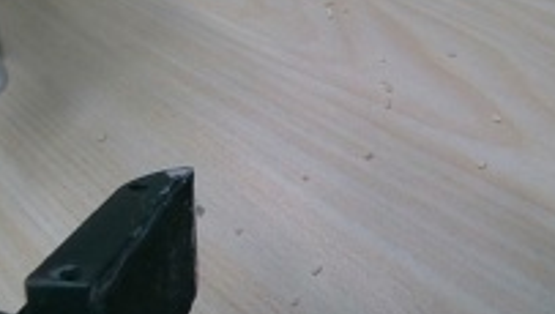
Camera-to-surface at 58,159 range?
Estimated at 16.9 centimeters.
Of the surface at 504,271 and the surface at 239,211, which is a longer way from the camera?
The surface at 239,211.
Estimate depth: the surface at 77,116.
Depth: 17.9 centimeters.
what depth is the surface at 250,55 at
Around 18.7 centimeters.
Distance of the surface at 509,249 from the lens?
About 13.4 centimeters from the camera.
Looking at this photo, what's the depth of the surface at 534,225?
Roughly 13.7 centimeters.
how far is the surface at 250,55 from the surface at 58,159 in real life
About 6.3 centimeters.
